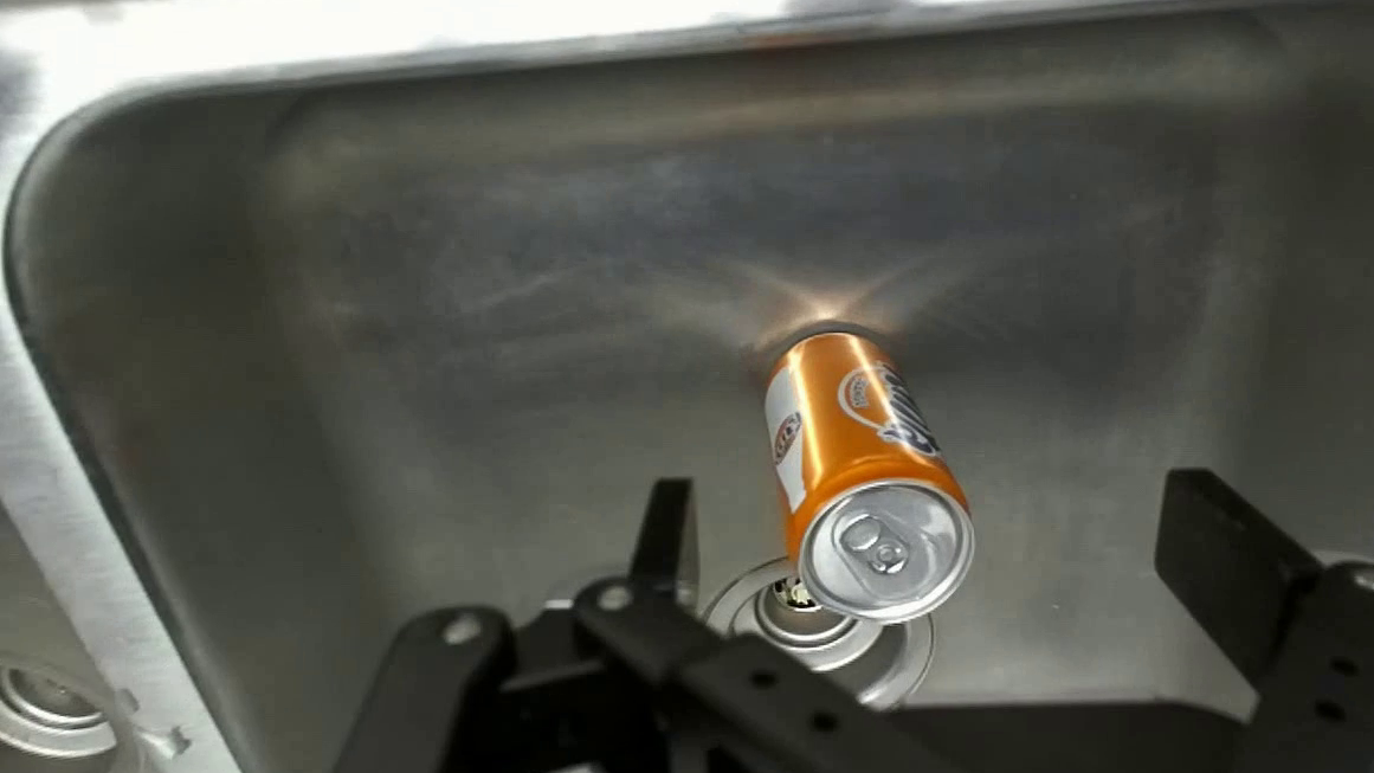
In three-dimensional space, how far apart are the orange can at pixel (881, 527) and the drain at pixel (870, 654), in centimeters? 20.2
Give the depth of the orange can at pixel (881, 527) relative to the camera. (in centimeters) 25.7
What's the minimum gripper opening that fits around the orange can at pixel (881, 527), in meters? 0.052
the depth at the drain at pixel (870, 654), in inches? 17.3
